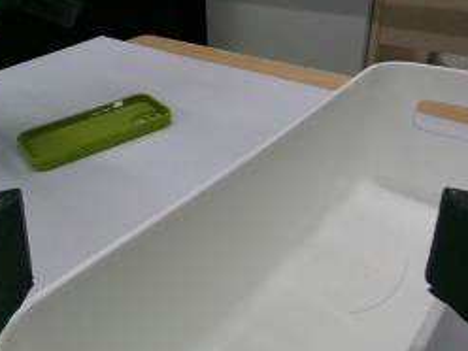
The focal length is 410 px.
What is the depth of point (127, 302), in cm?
16.2
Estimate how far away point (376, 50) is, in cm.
144.2
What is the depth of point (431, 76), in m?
0.252
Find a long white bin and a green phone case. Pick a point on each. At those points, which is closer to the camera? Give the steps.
Long white bin: pixel (255, 300), depth ≈ 23.3 cm
Green phone case: pixel (61, 142), depth ≈ 42.0 cm
Depths: 23.3 < 42.0
Answer: long white bin
